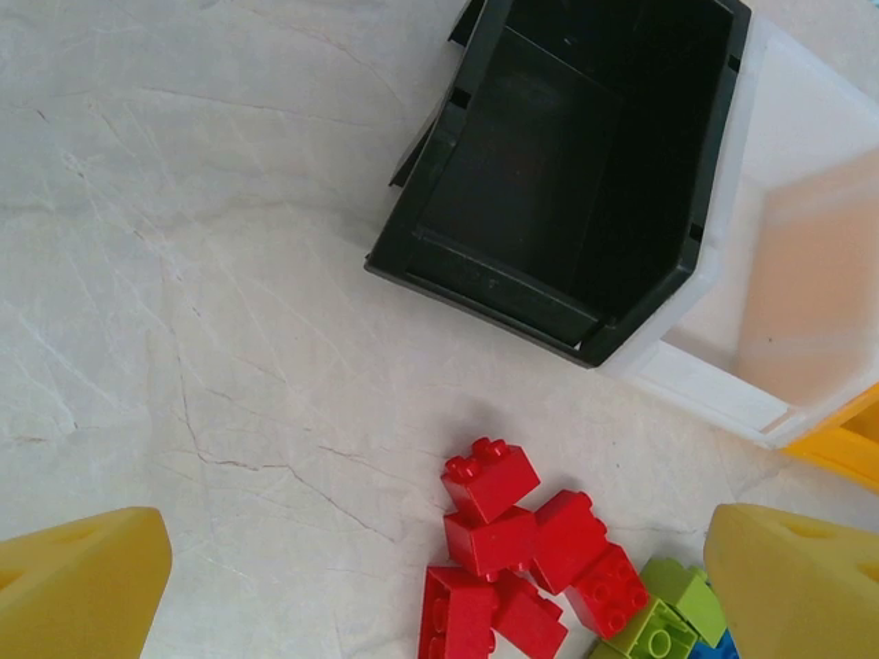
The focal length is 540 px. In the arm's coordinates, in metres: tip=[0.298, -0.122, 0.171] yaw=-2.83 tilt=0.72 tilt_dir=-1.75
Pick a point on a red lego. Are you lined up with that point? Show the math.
Red lego: pixel (609, 593)
Going straight down, the gripper lands at: (299, 468)
Error right in the picture ≈ 0.140 m
Error up in the picture ≈ -0.062 m
Picture right, in the arm's axes = (cos(yaw), sin(yaw)) = (cos(-2.83), sin(-2.83)) = (-0.952, -0.307)
Picture up, in the arm's axes = (-sin(yaw), cos(yaw)) = (0.307, -0.952)
Move = error right × picture right + error up × picture up = 0.140 × (-0.952, -0.307) + (-0.062) × (0.307, -0.952) = (-0.152, 0.016) m
Goal = tip + move = (0.298, -0.122) + (-0.152, 0.016) = (0.146, -0.106) m
Length of the move = √((-0.152)² + 0.016²) = 0.153 m
Lined up (within 0.02 m)? 0.153 ≥ 0.02, so no
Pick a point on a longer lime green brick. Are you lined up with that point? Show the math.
Longer lime green brick: pixel (681, 586)
Going straight down, the gripper lands at: (299, 468)
Error right in the picture ≈ 0.179 m
Error up in the picture ≈ -0.062 m
Picture right, in the arm's axes = (cos(yaw), sin(yaw)) = (cos(-2.83), sin(-2.83)) = (-0.952, -0.307)
Picture up, in the arm's axes = (-sin(yaw), cos(yaw)) = (0.307, -0.952)
Move = error right × picture right + error up × picture up = 0.179 × (-0.952, -0.307) + (-0.062) × (0.307, -0.952) = (-0.189, 0.004) m
Goal = tip + move = (0.298, -0.122) + (-0.189, 0.004) = (0.109, -0.118) m
Length of the move = √((-0.189)² + 0.004²) = 0.189 m
Lined up (within 0.02 m)? 0.189 ≥ 0.02, so no
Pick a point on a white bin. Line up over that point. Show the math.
White bin: pixel (764, 343)
Going straight down, the gripper lands at: (299, 468)
Error right in the picture ≈ 0.272 m
Error up in the picture ≈ 0.064 m
Picture right, in the arm's axes = (cos(yaw), sin(yaw)) = (cos(-2.83), sin(-2.83)) = (-0.952, -0.307)
Picture up, in the arm's axes = (-sin(yaw), cos(yaw)) = (0.307, -0.952)
Move = error right × picture right + error up × picture up = 0.272 × (-0.952, -0.307) + 0.064 × (0.307, -0.952) = (-0.239, -0.144) m
Goal = tip + move = (0.298, -0.122) + (-0.239, -0.144) = (0.059, -0.266) m
Length of the move = √((-0.239)² + (-0.144)²) = 0.279 m
Lined up already (within 0.02 m)? 0.279 ≥ 0.02, so no
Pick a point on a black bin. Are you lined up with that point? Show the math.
Black bin: pixel (556, 179)
Going straight down, the gripper lands at: (299, 468)
Error right in the picture ≈ 0.132 m
Error up in the picture ≈ 0.150 m
Picture right, in the arm's axes = (cos(yaw), sin(yaw)) = (cos(-2.83), sin(-2.83)) = (-0.952, -0.307)
Picture up, in the arm's axes = (-sin(yaw), cos(yaw)) = (0.307, -0.952)
Move = error right × picture right + error up × picture up = 0.132 × (-0.952, -0.307) + 0.150 × (0.307, -0.952) = (-0.080, -0.183) m
Goal = tip + move = (0.298, -0.122) + (-0.080, -0.183) = (0.218, -0.305) m
Length of the move = √((-0.080)² + (-0.183)²) = 0.200 m
Lined up (within 0.02 m)? 0.200 ≥ 0.02, so no
